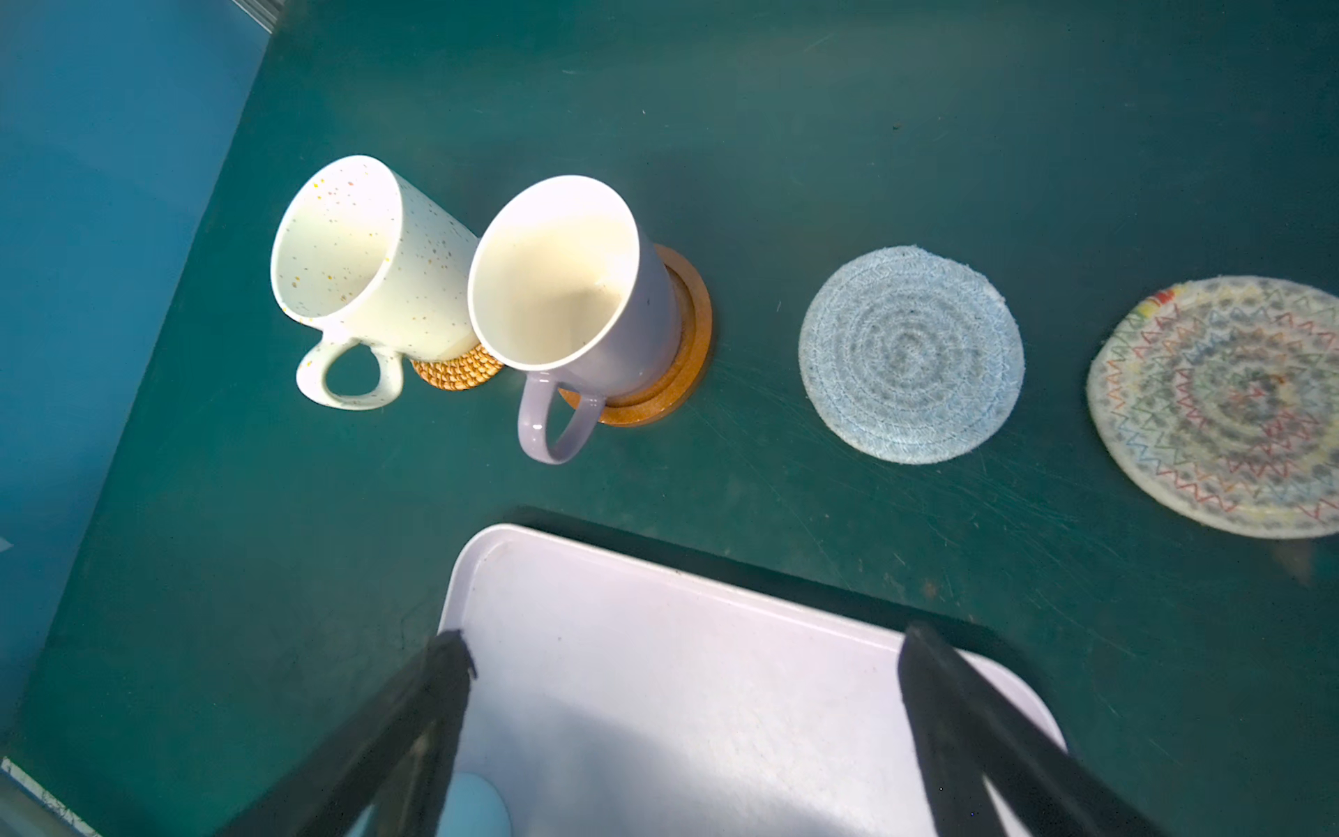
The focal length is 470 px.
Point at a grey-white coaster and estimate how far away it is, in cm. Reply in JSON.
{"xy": [911, 353], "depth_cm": 24.4}
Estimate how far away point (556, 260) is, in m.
0.26
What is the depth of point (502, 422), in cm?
30.9
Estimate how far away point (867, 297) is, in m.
0.26
